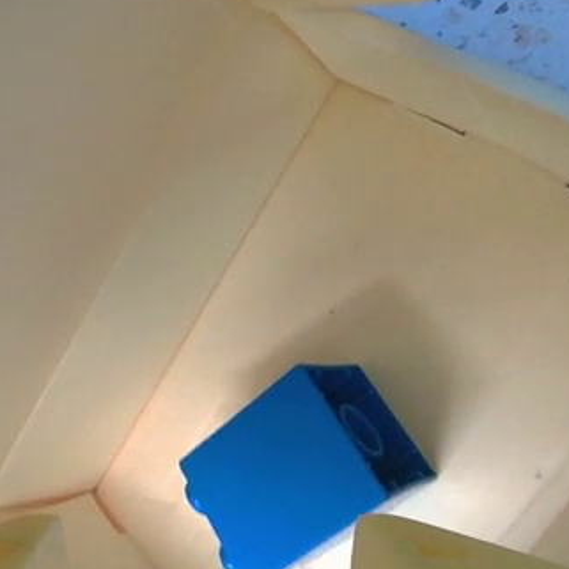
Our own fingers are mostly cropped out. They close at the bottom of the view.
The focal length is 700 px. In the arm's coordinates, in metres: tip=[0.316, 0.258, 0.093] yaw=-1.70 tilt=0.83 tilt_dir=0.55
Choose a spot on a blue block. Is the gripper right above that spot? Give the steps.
Blue block: at (305, 472)
Where the gripper would land: (354, 504)
Gap right in the image ≈ -0.010 m
Gap up in the image ≈ 0.006 m
Image right, in the arm's axes = (cos(yaw), sin(yaw)) = (cos(-1.70), sin(-1.70)) = (-0.129, -0.992)
Image up, in the arm's axes = (-sin(yaw), cos(yaw)) = (0.992, -0.129)
Move = gap right × image right + gap up × image up = -0.010 × (-0.129, -0.992) + 0.006 × (0.992, -0.129) = (0.007, 0.009) m
New position = tip + move = (0.316, 0.258) + (0.007, 0.009) = (0.323, 0.267) m
Length of the move = √(0.007² + 0.009²) = 0.011 m
Lined up (within 0.02 m)? 0.011 < 0.02, so yes
